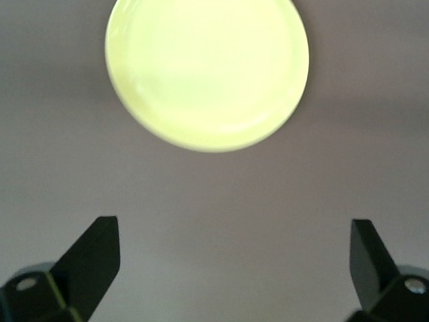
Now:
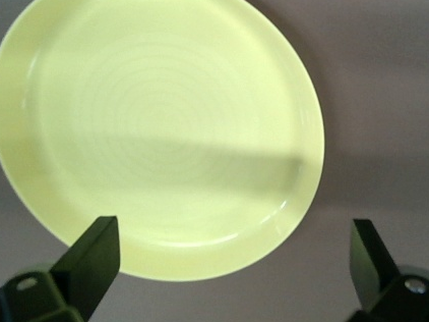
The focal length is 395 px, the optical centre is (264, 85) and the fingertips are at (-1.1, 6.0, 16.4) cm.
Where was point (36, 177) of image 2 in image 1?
[130, 88]
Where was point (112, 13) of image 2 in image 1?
out of view
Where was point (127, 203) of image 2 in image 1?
[185, 106]
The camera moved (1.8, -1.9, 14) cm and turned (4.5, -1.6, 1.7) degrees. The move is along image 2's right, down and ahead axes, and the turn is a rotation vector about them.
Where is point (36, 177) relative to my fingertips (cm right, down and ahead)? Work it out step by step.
Match in image 1: (130, 88)
Lens distortion: small
With the camera's turn undone = (130, 88) rotated by (-4.5, 1.6, -1.7) degrees = (142, 123)
Parallax in x = 142 - 36 = 106 px
Pixels from centre = 142 - 264 = -122 px
Depth = (focal length · move right - pixels from centre · move ahead) / parallax = (395 · 1.8 - (-122) · 14) / 106 = (711 - (-1708)) / 106 = 2419 / 106 = 22.8 cm
Right of the camera ≈ -13.4 cm
Down from the camera ≈ 5.4 cm
Offset = (right, down, depth) - fingertips = (-13.4, 5.4, 22.8) - (-1.1, 6.0, 16.4) = (-12.3, -0.6, 6.4) cm
Between the fingers? no
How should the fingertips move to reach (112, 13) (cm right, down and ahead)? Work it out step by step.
Match in image 1: out of view, so can't triangulate
Estimated depth ≈ 20.8 cm
Right of the camera = (x - centre x) · depth / focal length = (112 - 264) · 20.8 / 395 = -8.0 cm
Down from the camera = (y - centre y) · depth / focal length = (13 - 85) · 20.8 / 395 = -3.8 cm
Offset = (right, down, depth) - fingertips = (-8.0, -3.8, 20.8) - (-1.1, 6.0, 16.4) = (-6.9, -9.8, 4.4) cm
Between the fingers? no
